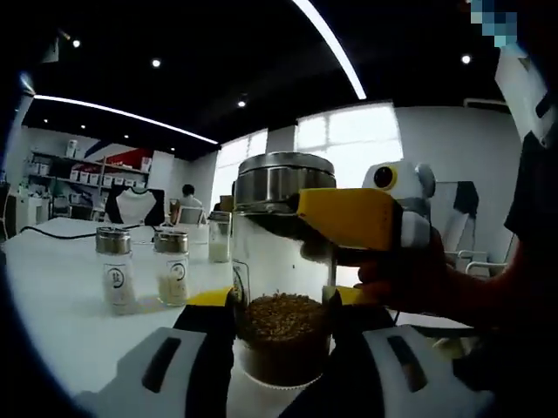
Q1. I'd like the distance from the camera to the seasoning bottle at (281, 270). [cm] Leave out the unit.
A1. 7.8

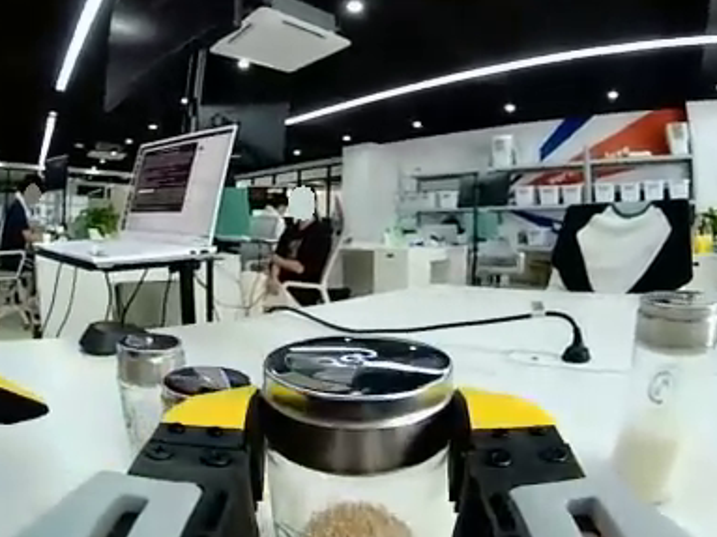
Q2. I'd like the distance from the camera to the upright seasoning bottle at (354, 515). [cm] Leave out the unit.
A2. 8.8

